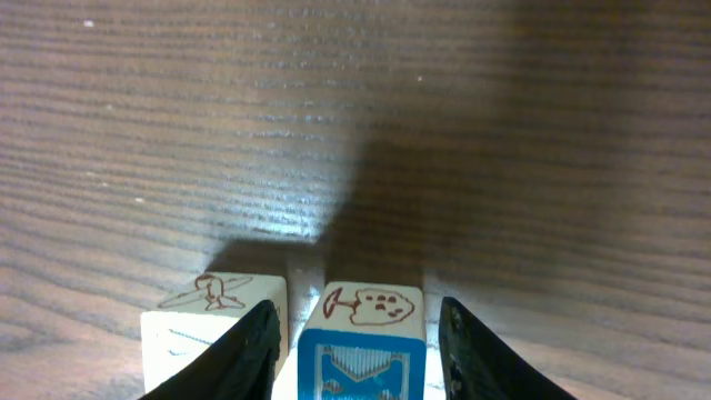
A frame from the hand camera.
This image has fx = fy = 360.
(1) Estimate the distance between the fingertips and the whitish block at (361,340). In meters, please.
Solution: 0.014 meters.
